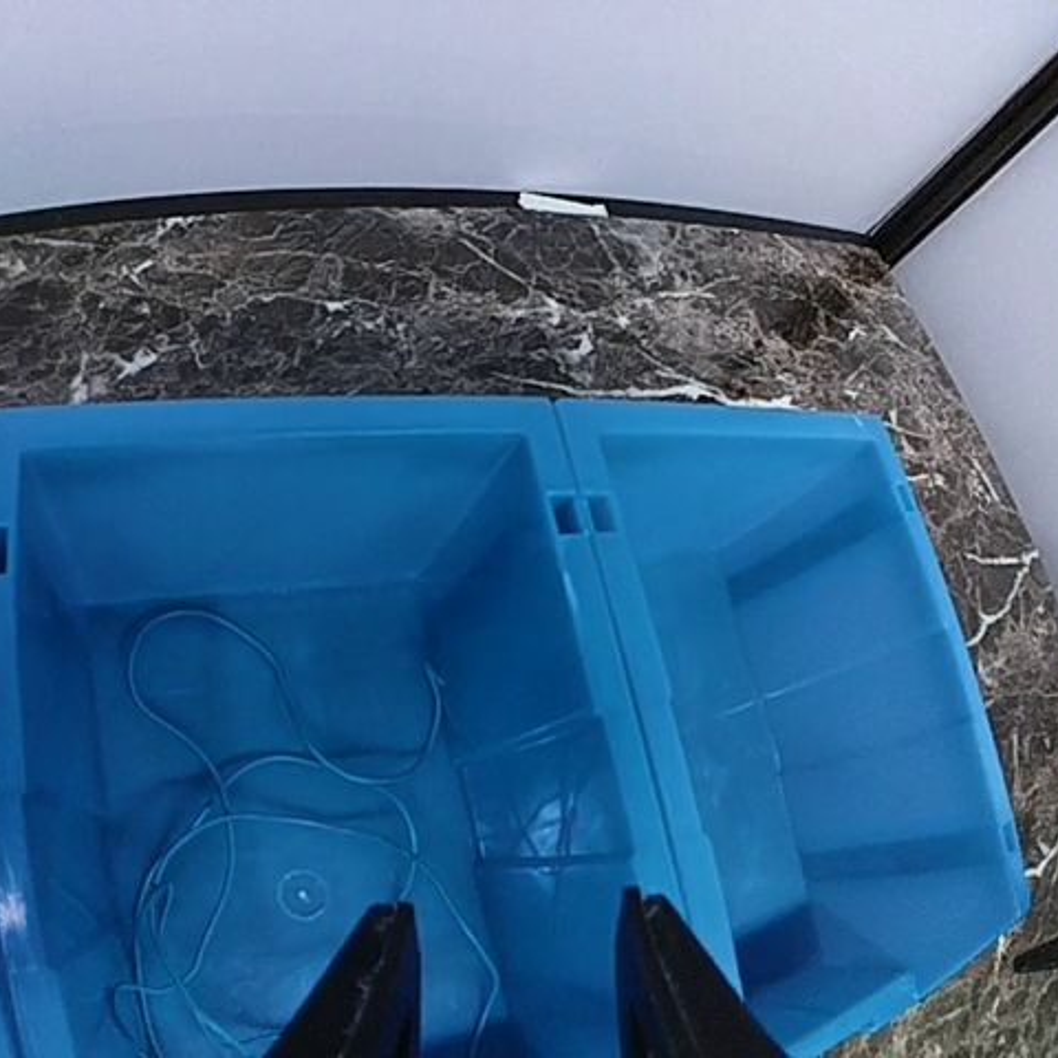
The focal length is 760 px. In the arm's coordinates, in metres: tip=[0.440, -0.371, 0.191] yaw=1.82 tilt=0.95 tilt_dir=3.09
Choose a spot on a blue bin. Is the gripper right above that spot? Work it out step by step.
Blue bin: pixel (801, 673)
Where the gripper would land: (324, 903)
Gap right in the image ≈ 0.192 m
Gap up in the image ≈ 0.091 m
Image right, in the arm's axes = (cos(yaw), sin(yaw)) = (cos(1.82), sin(1.82)) = (-0.247, 0.969)
Image up, in the arm's axes = (-sin(yaw), cos(yaw)) = (-0.969, -0.247)
Move = gap right × image right + gap up × image up = 0.192 × (-0.247, 0.969) + 0.091 × (-0.969, -0.247) = (-0.136, 0.164) m
Goal = tip + move = (0.440, -0.371) + (-0.136, 0.164) = (0.304, -0.207) m
Length of the move = √((-0.136)² + 0.164²) = 0.213 m
Lined up (within 0.02 m)? 0.213 ≥ 0.02, so no
